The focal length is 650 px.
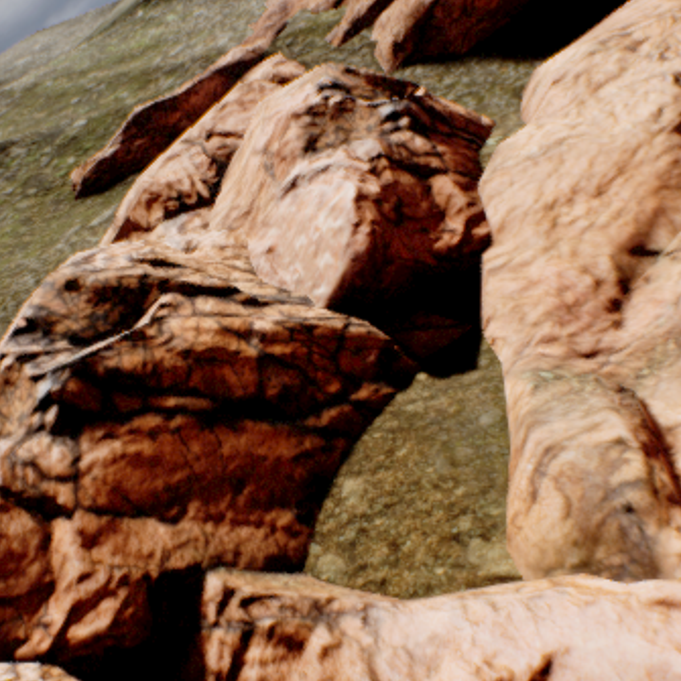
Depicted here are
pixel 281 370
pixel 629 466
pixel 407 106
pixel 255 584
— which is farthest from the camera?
pixel 407 106

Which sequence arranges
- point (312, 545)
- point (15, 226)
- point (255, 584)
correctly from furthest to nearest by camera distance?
point (15, 226) > point (312, 545) > point (255, 584)

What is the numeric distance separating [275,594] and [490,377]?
9.67 metres

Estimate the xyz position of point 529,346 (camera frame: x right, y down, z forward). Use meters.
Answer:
(5.67, 0.18, 21.25)

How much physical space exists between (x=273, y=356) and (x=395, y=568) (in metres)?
7.34

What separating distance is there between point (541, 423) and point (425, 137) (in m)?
14.2

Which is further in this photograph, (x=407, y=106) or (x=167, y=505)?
(x=407, y=106)

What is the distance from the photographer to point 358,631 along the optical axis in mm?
15565

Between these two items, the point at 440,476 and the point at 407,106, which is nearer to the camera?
the point at 440,476

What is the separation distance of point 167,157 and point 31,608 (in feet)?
85.4

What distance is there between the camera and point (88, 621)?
15.7m

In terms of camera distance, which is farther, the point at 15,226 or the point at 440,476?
the point at 15,226

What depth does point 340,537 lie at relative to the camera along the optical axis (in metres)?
18.6

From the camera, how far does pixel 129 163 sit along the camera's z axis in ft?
140

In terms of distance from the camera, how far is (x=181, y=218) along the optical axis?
1286 inches

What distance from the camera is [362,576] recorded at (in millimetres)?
17638

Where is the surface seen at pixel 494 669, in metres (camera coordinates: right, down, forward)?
(3.06, 6.79, 14.06)

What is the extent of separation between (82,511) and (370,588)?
7974 millimetres

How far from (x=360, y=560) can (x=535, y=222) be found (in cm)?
1301

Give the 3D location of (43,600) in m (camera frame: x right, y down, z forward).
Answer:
(-7.89, 6.88, 16.27)

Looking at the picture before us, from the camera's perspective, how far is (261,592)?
53.6ft

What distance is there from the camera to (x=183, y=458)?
18398mm

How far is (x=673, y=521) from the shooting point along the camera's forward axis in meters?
14.6
